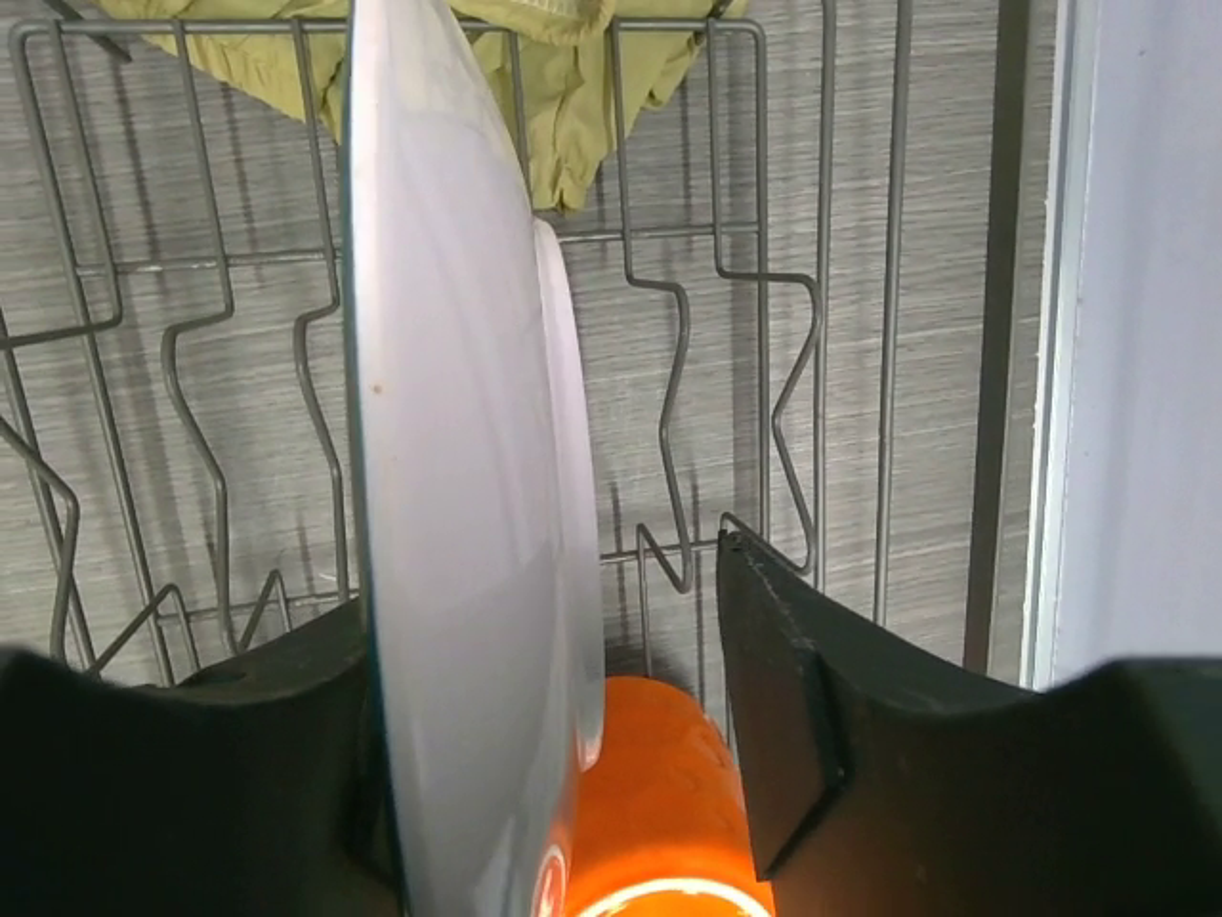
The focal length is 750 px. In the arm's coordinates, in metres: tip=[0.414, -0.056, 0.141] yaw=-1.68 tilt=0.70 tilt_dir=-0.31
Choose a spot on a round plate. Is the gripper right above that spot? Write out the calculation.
Round plate: pixel (449, 440)
Going straight down, the gripper lands at: (549, 442)
Error right in the picture ≈ -0.024 m
Error up in the picture ≈ 0.036 m
Picture right, in the arm's axes = (cos(yaw), sin(yaw)) = (cos(-1.68), sin(-1.68)) = (-0.109, -0.994)
Picture up, in the arm's axes = (-sin(yaw), cos(yaw)) = (0.994, -0.109)
Move = error right × picture right + error up × picture up = -0.024 × (-0.109, -0.994) + 0.036 × (0.994, -0.109) = (0.038, 0.020) m
Goal = tip + move = (0.414, -0.056) + (0.038, 0.020) = (0.452, -0.036) m
Length of the move = √(0.038² + 0.020²) = 0.043 m
Lined up (within 0.02 m)? 0.043 ≥ 0.02, so no
